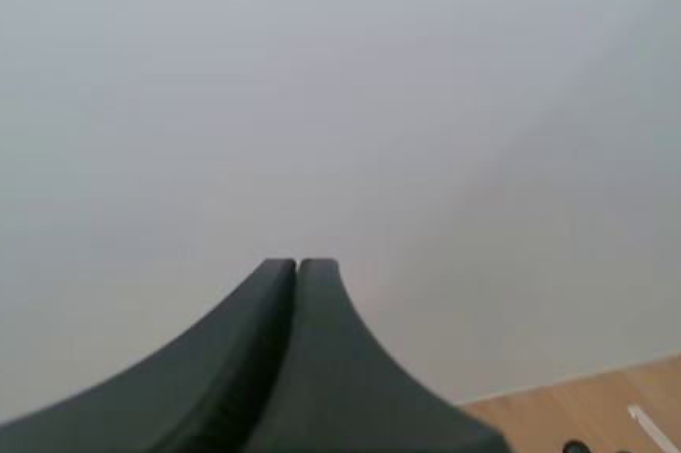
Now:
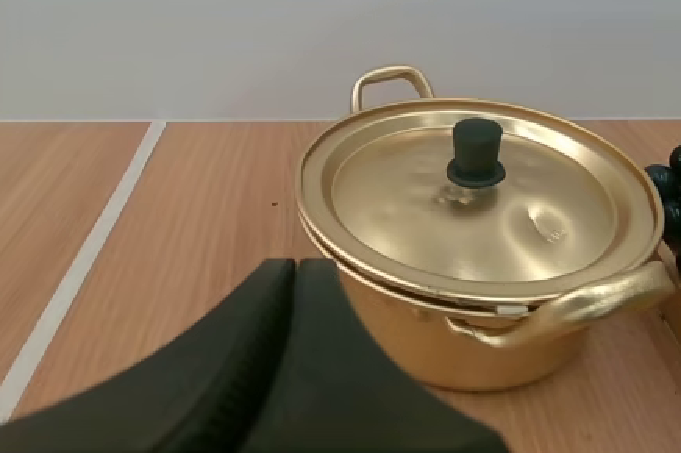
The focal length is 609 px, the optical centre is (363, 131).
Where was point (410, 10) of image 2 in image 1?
hidden
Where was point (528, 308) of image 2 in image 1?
out of view
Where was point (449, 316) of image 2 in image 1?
out of view
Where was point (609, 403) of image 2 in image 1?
out of view
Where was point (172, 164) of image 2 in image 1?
out of view
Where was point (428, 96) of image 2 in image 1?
hidden
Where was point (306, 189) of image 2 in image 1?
out of view
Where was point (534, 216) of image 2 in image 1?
out of view
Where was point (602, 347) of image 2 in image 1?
out of view
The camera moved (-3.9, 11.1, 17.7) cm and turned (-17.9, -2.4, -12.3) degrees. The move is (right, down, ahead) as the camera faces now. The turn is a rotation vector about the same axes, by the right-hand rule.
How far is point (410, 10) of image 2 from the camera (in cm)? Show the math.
Same point in image 1: hidden, so can't triangulate
Depth by eye: about 45.5 cm
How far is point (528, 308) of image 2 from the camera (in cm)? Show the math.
Same point in image 1: out of view, so can't triangulate
Depth by eye: about 21.2 cm
